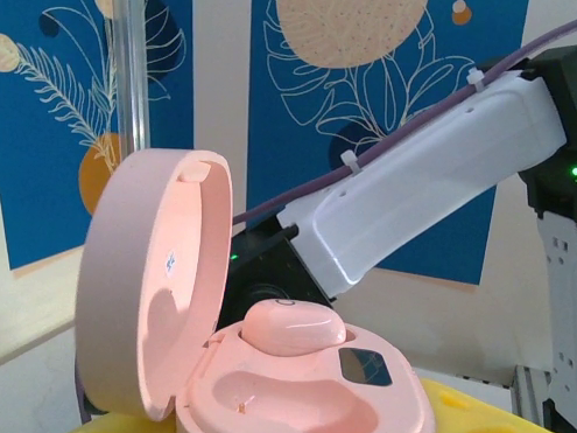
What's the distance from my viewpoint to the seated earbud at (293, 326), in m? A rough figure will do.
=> ~0.09 m
